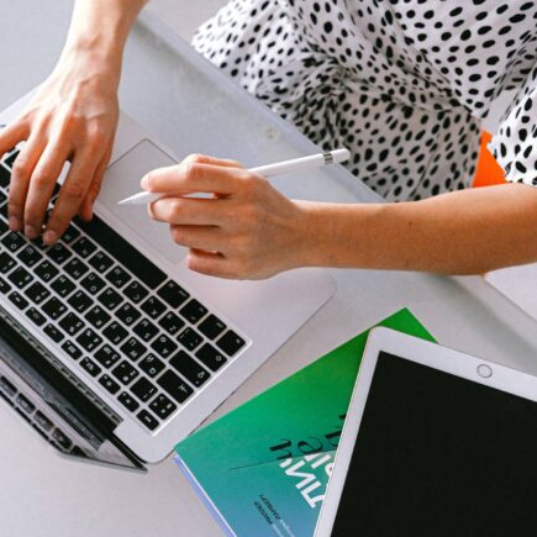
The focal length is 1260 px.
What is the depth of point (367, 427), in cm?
90.8
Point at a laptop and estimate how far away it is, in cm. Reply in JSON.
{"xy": [67, 298], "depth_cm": 95.5}
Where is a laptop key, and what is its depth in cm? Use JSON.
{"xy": [122, 252], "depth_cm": 97.9}
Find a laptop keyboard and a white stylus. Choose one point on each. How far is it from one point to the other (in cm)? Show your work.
Laptop keyboard: at (88, 298), depth ~ 95.5 cm
White stylus: at (263, 170), depth ~ 95.0 cm
Offset in the image plane ~ 16.4 cm
Depth offset = 95.5 - 95.0 = 0.5 cm
Total distance = sqrt(offset in the image plane**2 + depth offset**2) = sqrt(16.4**2 + 0.5**2) = 16.4 cm
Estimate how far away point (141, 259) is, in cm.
97.7
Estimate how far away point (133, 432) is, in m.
0.912
